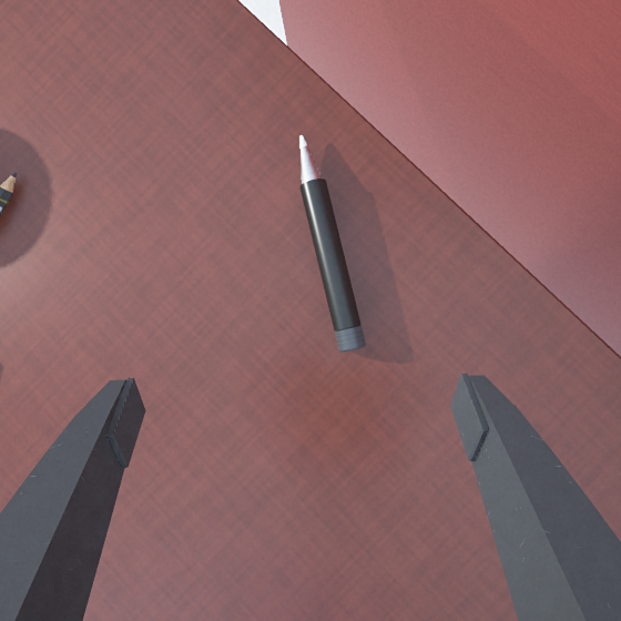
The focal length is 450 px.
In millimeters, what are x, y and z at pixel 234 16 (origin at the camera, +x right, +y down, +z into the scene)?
(-52, -200, 306)

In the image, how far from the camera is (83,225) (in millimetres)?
306

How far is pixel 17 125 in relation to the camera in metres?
0.313

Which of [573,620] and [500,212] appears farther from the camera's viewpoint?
[500,212]

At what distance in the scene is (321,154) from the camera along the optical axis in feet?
0.975

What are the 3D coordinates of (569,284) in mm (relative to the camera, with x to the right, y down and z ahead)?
(474, -48, 823)

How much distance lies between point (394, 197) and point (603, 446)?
20.2 cm

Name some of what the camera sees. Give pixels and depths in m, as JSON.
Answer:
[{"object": "marker", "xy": [329, 254], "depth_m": 0.276}]

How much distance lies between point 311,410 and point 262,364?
44mm

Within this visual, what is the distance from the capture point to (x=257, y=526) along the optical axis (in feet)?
0.948

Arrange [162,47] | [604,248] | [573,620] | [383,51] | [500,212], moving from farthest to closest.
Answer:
1. [500,212]
2. [383,51]
3. [604,248]
4. [162,47]
5. [573,620]

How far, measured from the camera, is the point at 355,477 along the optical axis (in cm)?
28.6

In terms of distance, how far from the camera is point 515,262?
286mm

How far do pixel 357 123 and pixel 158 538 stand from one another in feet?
0.989

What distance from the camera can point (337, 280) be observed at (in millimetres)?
275

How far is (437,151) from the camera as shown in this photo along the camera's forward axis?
2.678 feet

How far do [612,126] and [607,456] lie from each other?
1.221 ft

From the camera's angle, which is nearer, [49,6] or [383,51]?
[49,6]
